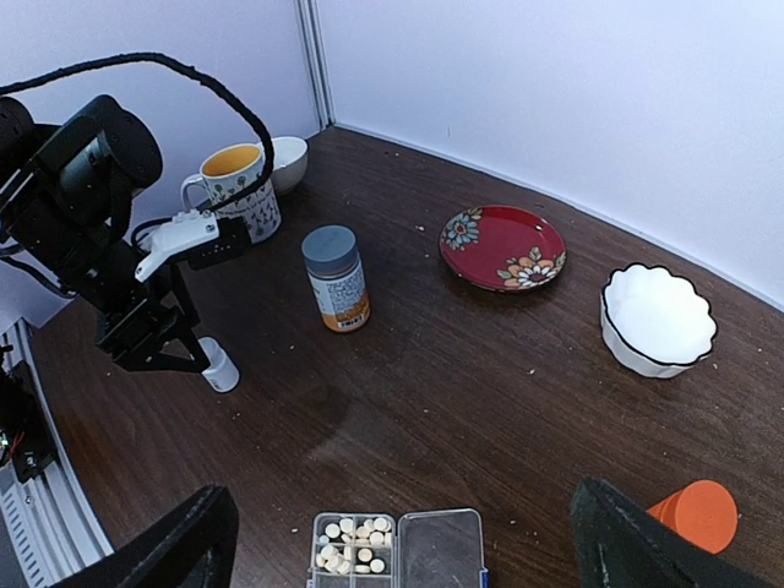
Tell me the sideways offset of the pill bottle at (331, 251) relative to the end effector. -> Left by 6.3 centimetres
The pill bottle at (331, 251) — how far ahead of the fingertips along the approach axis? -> 29.4 centimetres
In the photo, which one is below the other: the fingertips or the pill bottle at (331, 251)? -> The fingertips
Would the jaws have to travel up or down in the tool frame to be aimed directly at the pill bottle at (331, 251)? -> Down
